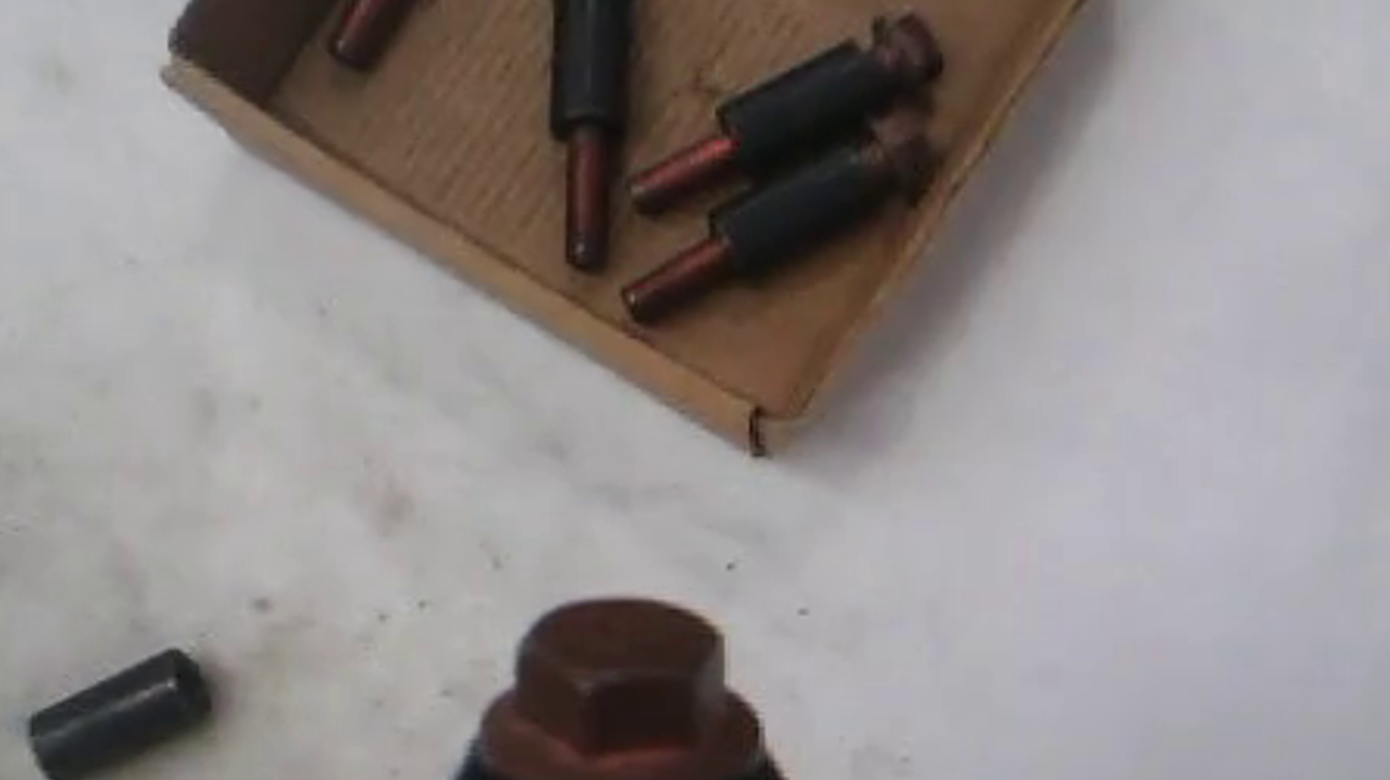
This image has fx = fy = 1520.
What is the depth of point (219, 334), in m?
0.376
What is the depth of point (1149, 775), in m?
0.330
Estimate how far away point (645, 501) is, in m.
0.356
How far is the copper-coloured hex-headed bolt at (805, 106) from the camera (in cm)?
35.9
